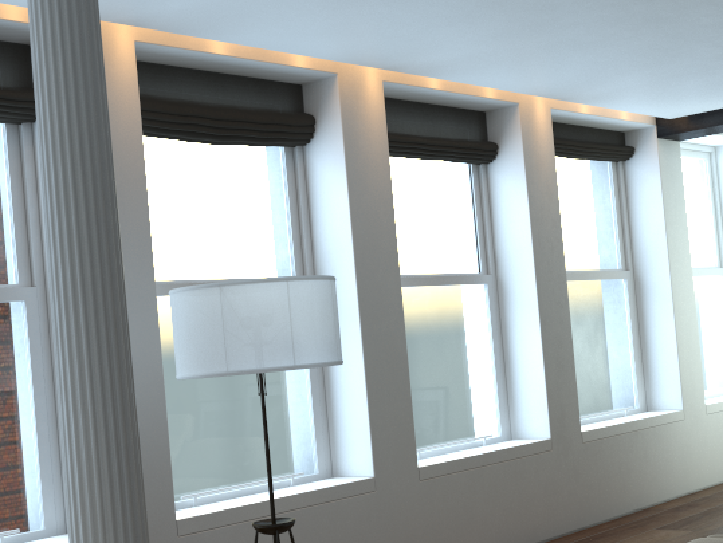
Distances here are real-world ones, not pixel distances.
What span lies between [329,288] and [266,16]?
149cm

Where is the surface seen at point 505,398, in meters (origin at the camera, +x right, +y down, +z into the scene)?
(1.01, 0.90, 8.33)

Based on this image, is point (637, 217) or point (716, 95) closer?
point (716, 95)

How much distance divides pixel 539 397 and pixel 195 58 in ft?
11.4

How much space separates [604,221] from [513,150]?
5.64 feet

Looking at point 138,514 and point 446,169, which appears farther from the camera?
point 446,169

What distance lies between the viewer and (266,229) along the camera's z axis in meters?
6.85

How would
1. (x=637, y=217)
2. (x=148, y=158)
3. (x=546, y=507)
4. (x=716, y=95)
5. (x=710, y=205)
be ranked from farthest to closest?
(x=710, y=205) → (x=637, y=217) → (x=716, y=95) → (x=546, y=507) → (x=148, y=158)

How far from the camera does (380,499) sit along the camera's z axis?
676 cm

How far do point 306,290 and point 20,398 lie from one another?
1.65 m

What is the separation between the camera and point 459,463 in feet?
24.1

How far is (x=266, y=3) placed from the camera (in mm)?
5386

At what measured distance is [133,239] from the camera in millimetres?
5668

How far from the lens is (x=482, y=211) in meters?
8.42

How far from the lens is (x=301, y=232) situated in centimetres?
703

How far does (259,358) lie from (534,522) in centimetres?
383

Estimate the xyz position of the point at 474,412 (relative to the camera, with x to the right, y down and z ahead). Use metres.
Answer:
(0.77, 0.96, 8.06)

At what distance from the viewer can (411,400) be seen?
7057mm

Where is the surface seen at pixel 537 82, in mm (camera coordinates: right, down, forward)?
(1119, -1201, 7618)

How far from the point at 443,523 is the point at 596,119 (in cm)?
363

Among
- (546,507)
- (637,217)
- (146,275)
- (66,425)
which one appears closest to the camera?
(66,425)

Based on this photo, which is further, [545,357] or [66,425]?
[545,357]

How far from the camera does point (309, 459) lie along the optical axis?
685 centimetres
